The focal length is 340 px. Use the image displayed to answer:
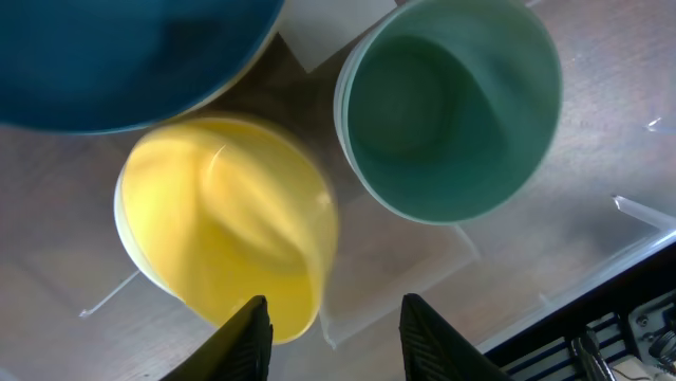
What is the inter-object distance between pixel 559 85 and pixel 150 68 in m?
0.203

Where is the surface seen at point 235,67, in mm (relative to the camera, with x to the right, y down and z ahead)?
(-48, -58, 159)

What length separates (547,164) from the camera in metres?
0.266

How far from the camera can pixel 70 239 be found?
25.0 centimetres

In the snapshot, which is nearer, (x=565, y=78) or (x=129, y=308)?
(x=565, y=78)

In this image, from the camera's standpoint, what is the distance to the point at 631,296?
0.966 ft

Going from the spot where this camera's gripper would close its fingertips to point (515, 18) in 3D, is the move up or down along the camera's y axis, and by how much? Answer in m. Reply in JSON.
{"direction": "up", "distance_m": 0.094}

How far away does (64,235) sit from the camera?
24.9cm

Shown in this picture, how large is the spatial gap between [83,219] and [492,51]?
11.10 inches

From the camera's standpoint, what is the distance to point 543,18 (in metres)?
0.235

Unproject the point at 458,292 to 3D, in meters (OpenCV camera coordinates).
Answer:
(0.103, 0.087, 0.293)

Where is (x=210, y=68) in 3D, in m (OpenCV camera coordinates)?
(-0.066, -0.064, 0.177)

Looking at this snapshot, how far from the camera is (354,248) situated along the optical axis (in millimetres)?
272

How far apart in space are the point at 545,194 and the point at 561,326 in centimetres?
12.5

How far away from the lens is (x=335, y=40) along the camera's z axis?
22.4 cm

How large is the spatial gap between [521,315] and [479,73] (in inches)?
9.66

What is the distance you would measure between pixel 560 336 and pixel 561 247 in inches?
3.17

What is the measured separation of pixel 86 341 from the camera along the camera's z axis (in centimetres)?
27.5

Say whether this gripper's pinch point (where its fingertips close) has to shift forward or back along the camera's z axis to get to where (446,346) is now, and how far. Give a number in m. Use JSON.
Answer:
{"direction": "back", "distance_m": 0.031}

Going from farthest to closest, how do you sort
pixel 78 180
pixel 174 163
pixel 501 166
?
pixel 78 180 → pixel 174 163 → pixel 501 166

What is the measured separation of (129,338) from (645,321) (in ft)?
1.413

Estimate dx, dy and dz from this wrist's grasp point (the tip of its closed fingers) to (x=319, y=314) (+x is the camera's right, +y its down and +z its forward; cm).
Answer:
(-1.5, 7.0, 19.2)

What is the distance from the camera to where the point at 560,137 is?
260 millimetres

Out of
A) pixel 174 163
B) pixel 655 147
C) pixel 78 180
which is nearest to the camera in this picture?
pixel 174 163

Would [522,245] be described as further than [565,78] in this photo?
Yes

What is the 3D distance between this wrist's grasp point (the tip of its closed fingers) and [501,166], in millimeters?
95

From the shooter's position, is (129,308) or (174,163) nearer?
(174,163)
